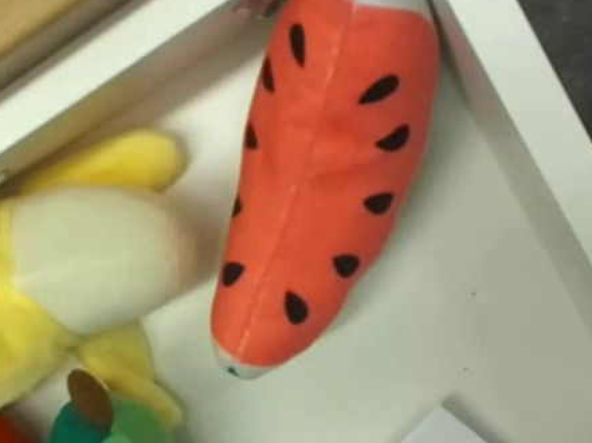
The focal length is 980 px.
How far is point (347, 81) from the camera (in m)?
0.26
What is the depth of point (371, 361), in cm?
34.7
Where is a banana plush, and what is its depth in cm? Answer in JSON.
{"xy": [27, 285], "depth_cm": 29.6}
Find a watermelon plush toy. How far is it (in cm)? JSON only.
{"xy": [337, 124], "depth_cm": 26.5}
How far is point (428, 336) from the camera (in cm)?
34.1
